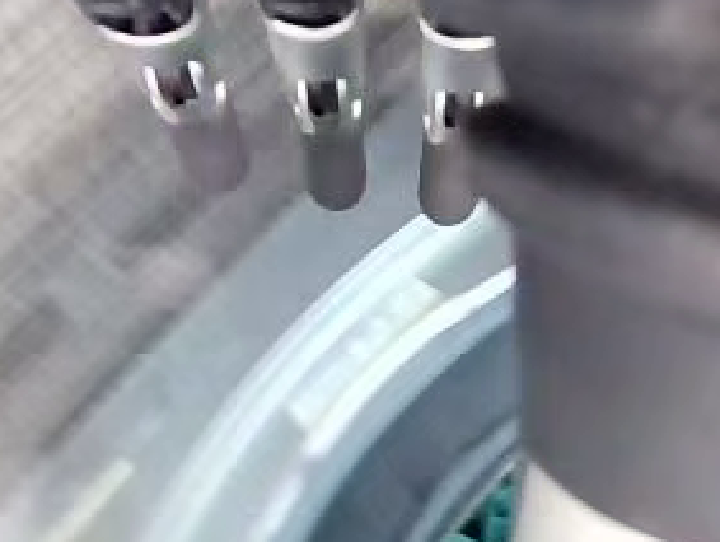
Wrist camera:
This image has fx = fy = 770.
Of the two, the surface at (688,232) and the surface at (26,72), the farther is the surface at (26,72).
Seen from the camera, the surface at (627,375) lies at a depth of 84 millimetres.
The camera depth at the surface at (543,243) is 76 millimetres.
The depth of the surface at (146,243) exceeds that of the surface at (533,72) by 465 millimetres.
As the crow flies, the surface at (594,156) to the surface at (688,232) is 11 millimetres.
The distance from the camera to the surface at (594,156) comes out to 70 millimetres.
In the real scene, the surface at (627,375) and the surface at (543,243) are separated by 21 millimetres, point to point.
